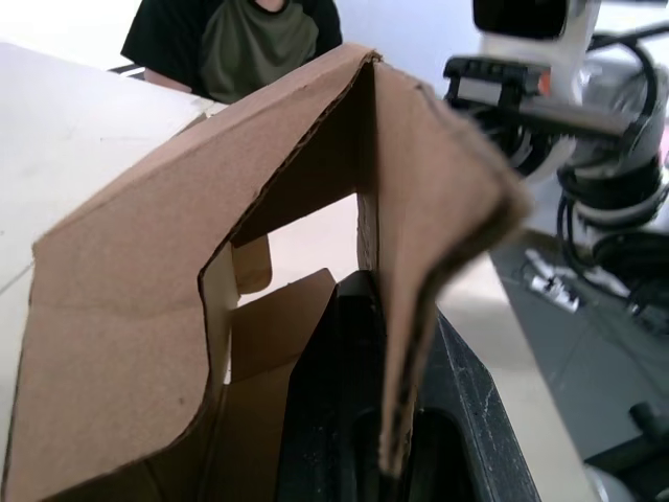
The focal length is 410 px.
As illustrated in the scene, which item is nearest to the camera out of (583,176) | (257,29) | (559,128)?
(559,128)

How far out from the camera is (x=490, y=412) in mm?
62

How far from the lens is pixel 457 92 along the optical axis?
180 millimetres

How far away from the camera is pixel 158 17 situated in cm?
88.2

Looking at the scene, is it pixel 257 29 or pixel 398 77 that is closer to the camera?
pixel 398 77

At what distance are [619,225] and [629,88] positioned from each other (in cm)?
12.0

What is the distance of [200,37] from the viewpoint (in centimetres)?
92.5

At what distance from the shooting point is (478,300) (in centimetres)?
36.3

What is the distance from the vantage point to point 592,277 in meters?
0.36

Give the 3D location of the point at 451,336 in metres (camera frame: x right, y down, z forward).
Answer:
(0.020, 0.016, 0.072)

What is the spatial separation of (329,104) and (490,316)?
0.33 m

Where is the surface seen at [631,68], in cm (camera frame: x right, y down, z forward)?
(16.9, -10.1, 23.2)

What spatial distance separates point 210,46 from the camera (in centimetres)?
94.8

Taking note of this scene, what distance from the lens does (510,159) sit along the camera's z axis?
7.25 inches

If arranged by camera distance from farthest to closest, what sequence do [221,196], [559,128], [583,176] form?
1. [583,176]
2. [559,128]
3. [221,196]

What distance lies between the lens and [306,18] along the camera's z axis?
1.07 m

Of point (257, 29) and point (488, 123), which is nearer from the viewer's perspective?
point (488, 123)

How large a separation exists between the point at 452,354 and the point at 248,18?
1.08 metres

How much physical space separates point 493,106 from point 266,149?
0.14 metres

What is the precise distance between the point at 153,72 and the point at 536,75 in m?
0.93

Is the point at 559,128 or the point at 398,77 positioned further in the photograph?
the point at 559,128

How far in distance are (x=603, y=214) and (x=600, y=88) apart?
0.382ft

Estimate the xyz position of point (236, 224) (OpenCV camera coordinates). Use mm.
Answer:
(-13, -3, 56)
